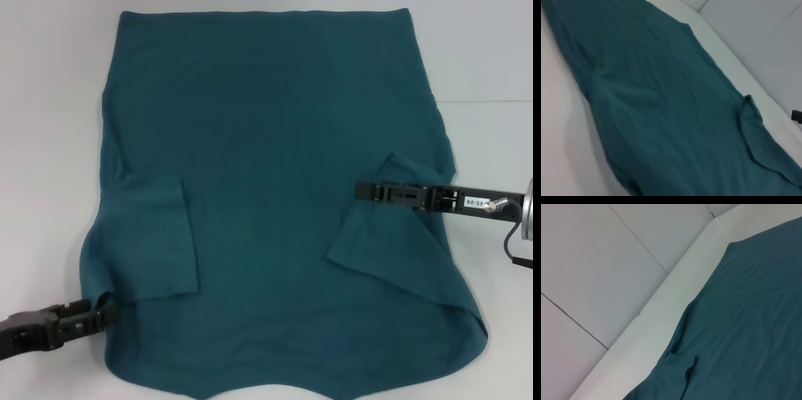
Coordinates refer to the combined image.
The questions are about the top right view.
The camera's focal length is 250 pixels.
Q: Which is closer to the camera if you compare pixel (746, 14) and the shirt at pixel (663, 102)?
A: the shirt at pixel (663, 102)
Q: distance from the shirt at pixel (663, 102) to pixel (626, 93) in mm?
A: 69 millimeters
Q: How much distance separates the camera from pixel (670, 65) in mm?
A: 507 millimeters
Q: Distance of pixel (691, 86) from the lens in mm?
A: 493 millimeters
